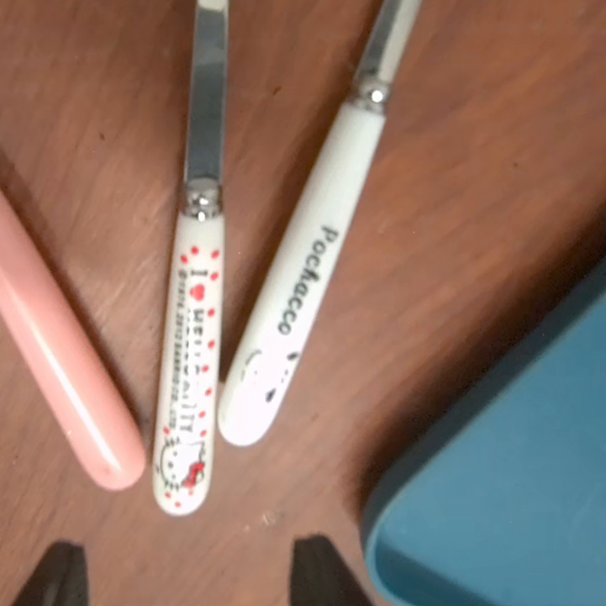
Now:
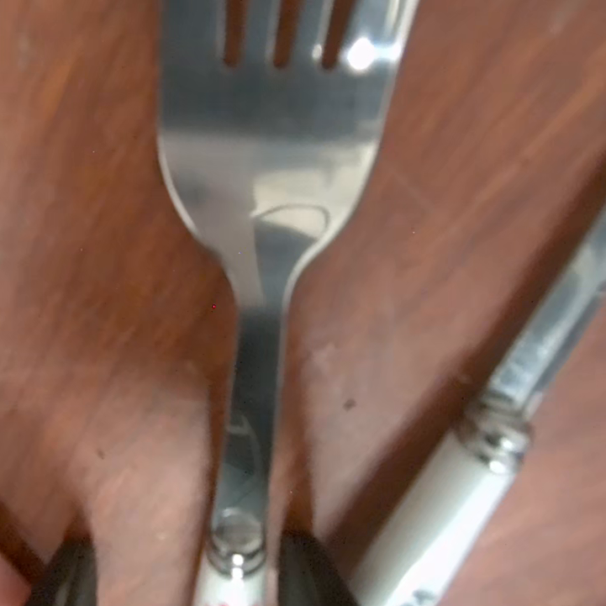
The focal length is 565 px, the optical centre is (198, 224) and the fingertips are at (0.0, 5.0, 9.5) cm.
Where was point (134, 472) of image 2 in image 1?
[126, 156]
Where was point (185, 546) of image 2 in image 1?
[163, 228]
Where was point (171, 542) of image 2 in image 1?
[152, 231]
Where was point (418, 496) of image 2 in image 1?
[327, 160]
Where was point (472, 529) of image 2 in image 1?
[363, 168]
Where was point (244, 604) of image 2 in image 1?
[209, 248]
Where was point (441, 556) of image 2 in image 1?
[342, 193]
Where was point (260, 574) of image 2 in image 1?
[219, 220]
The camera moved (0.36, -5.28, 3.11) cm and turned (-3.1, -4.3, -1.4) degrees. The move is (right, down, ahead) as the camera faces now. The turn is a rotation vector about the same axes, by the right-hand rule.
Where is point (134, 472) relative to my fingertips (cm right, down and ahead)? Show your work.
Match in image 1: (126, 156)
Lens distortion: small
With the camera's turn undone = (126, 156) rotated by (3.1, 4.3, 1.4) degrees = (170, 124)
Shift in y = 124 - 472 = -348 px
Pixels from centre = 124 - 224 = -100 px
Depth = (focal length * move down - pixels from centre * move ahead) / shift = (565 * (-5.28) - (-100) * 3.11) / (-348) = (-2983.2 - (-311)) / (-348) = -2672.2 / (-348) = 7.7 cm
Right of the camera ~ -0.9 cm
Down from the camera ~ 3.1 cm
From the fingertips = (right, down, depth) - fingertips = (-0.9, 3.1, 7.7) - (0.0, 5.0, 9.5) = (-0.9, -1.9, -1.8) cm
Between the fingers? no
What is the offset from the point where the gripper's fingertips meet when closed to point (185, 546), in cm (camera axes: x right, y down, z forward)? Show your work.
Match in image 1: (163, 228)
Lens distortion: small
With the camera's turn undone = (163, 228) rotated by (3.1, 4.3, 1.4) degrees = (206, 197)
Shift in y = 197 - 546 = -349 px
Pixels from centre = 197 - 224 = -27 px
Depth = (focal length * move down - pixels from centre * move ahead) / shift = (565 * (-5.28) - (-27) * 3.11) / (-349) = (-2983.2 - (-83.97)) / (-349) = -2899.23 / (-349) = 8.3 cm
Right of the camera ~ -0.2 cm
Down from the camera ~ 4.4 cm
From the fingertips = (right, down, depth) - fingertips = (-0.2, 4.4, 8.3) - (0.0, 5.0, 9.5) = (-0.2, -0.6, -1.2) cm
Between the fingers? maybe
